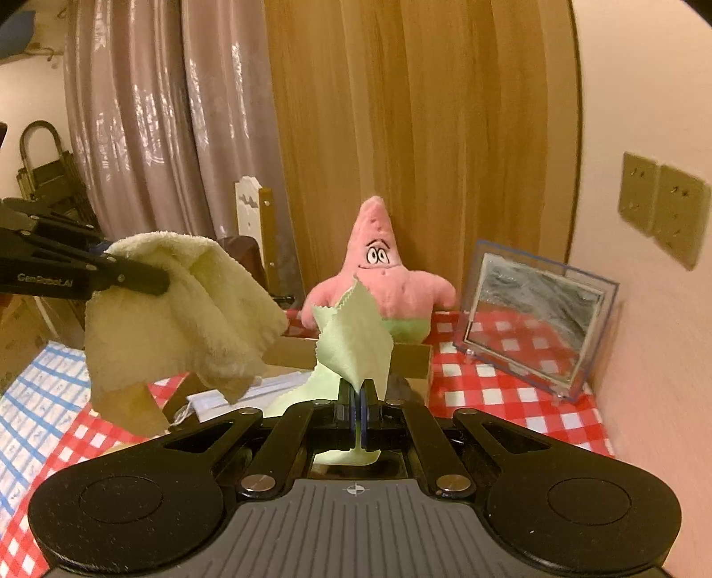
Q: Which one is less deep in the scene, pixel x=339, y=32 or pixel x=600, y=118?
A: pixel x=600, y=118
Q: Let me check the distance from pixel x=216, y=186 to pixel x=493, y=183. (in millimeters)
A: 1357
Q: Now determine: pixel x=234, y=97 or pixel x=216, y=186, which is farther from the camera?
A: pixel x=216, y=186
Q: How far from the camera would you say pixel x=493, y=183 is (millimeters)?
A: 474
Q: dist pixel x=339, y=32 to pixel x=355, y=249 (millimeters)?
A: 358
Q: I'm checking: pixel x=355, y=249 further than 200 mm from the camera?
A: Yes.
Q: How far apart are pixel x=151, y=262 and pixel x=600, y=118 in real space, point to point (millimeters)?
A: 565
